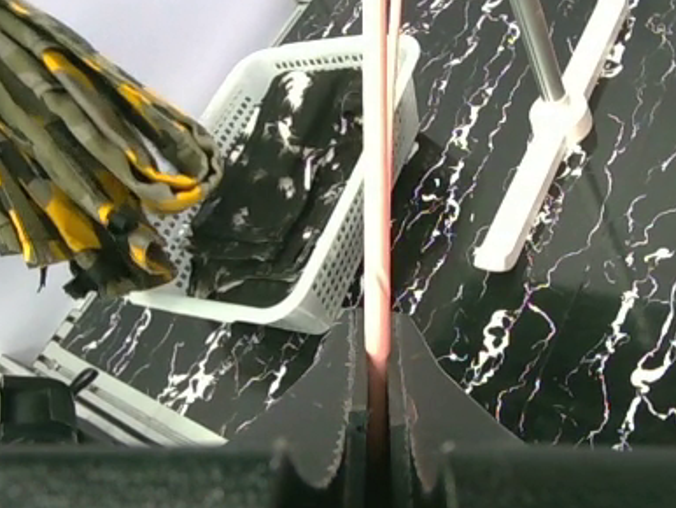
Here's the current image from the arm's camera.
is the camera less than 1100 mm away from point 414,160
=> Yes
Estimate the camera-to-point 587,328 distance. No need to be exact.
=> 544 mm
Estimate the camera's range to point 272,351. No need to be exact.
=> 698 mm
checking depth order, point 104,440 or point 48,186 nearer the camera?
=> Point 48,186
